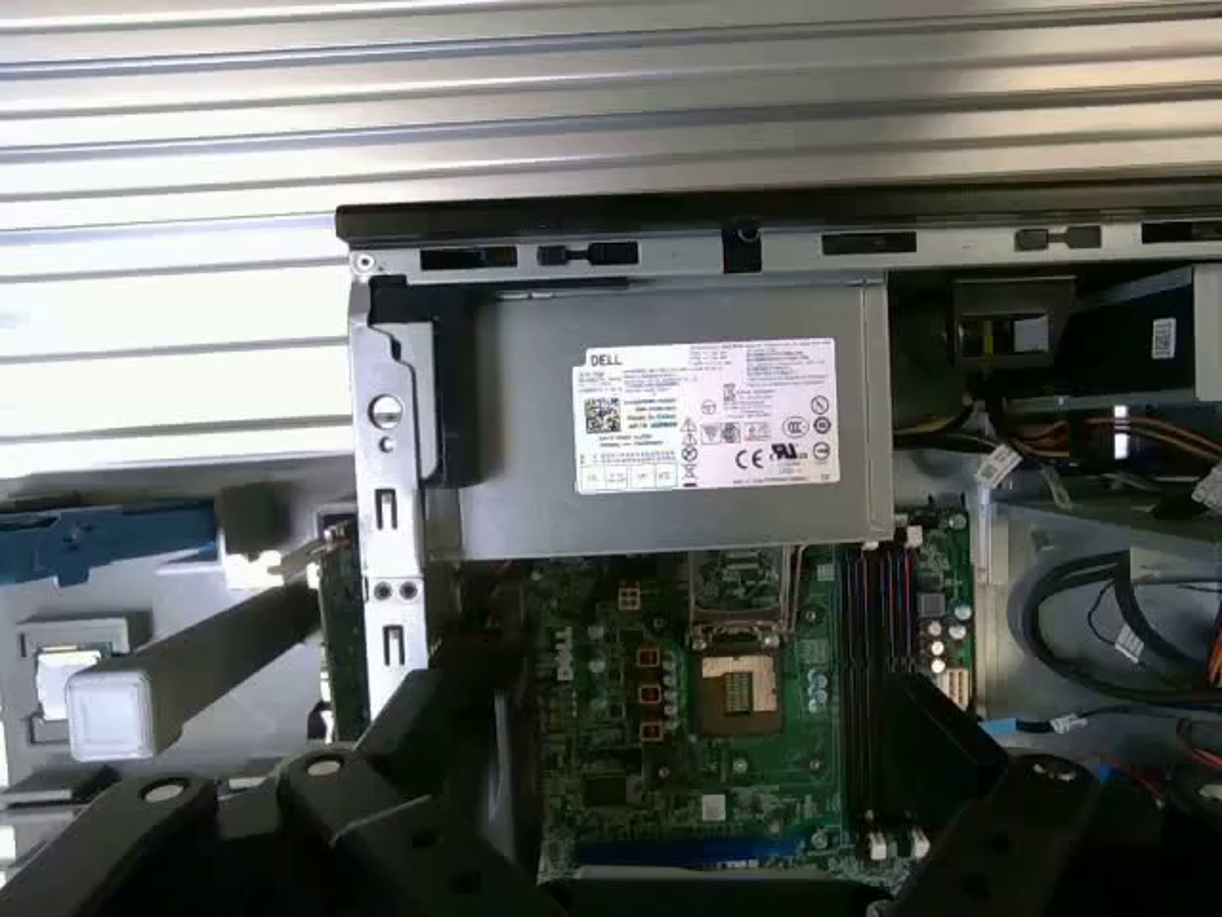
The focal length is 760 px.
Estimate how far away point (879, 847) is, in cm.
35.8
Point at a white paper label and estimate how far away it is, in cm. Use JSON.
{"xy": [707, 417], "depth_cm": 22.3}
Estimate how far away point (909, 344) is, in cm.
37.4
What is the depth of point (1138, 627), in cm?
35.7
